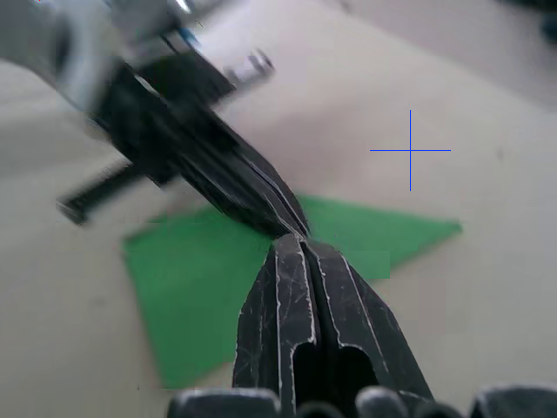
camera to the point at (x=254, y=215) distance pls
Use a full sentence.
Along the camera's viewing axis, the point at (x=254, y=215) is 0.161 meters out.
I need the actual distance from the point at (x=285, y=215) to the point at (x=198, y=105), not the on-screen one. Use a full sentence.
The vector from the point at (x=285, y=215) to the point at (x=198, y=105) has a length of 0.063 meters.
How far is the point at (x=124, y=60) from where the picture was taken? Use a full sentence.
The distance from the camera to the point at (x=124, y=60) is 0.154 meters.
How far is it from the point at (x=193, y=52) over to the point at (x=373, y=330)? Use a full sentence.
The segment joining the point at (x=193, y=52) and the point at (x=373, y=330) has a length of 0.139 meters.
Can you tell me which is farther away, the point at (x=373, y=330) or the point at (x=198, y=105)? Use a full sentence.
Of the point at (x=373, y=330) and the point at (x=198, y=105), the one sitting further away is the point at (x=198, y=105).
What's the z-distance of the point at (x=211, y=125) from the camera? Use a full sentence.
From the viewpoint of this photo, the point at (x=211, y=125) is 0.160 meters away.
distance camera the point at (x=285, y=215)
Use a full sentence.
The point at (x=285, y=215) lies at roughly 0.157 meters from the camera.
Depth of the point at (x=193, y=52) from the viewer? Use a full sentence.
From the lens, the point at (x=193, y=52) is about 0.151 meters away.
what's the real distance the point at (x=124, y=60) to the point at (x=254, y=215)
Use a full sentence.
The point at (x=254, y=215) lies at a distance from the point at (x=124, y=60) of about 0.092 meters.
